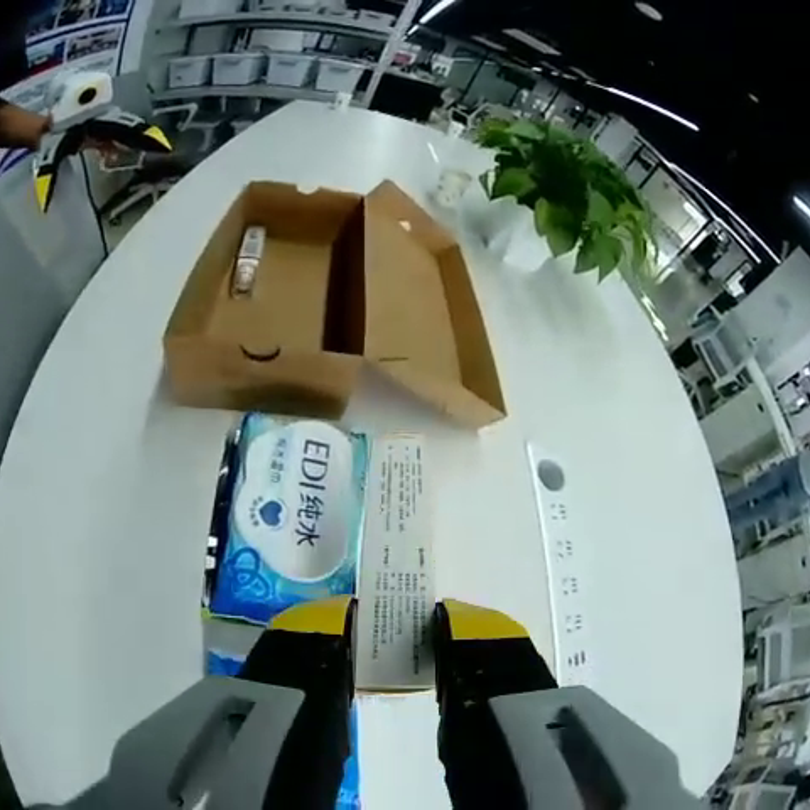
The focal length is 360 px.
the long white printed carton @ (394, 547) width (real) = 0.026 metres.
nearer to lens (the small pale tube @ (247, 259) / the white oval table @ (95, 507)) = The white oval table.
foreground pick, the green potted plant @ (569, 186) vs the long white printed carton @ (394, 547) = The long white printed carton.
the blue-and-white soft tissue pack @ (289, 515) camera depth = 0.206 metres.
